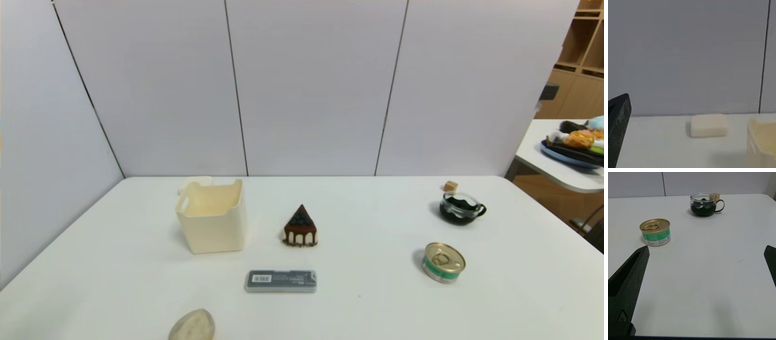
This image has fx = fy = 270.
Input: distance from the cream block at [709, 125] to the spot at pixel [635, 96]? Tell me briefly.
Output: My estimate is 0.208 m.
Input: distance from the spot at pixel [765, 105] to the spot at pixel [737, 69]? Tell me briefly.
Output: My estimate is 0.128 m.
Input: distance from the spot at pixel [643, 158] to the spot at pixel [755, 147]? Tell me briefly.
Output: My estimate is 0.252 m.
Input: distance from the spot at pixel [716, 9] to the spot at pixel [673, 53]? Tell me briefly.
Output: My estimate is 0.137 m.
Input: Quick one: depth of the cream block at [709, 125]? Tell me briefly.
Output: Somewhere near 0.605 m.
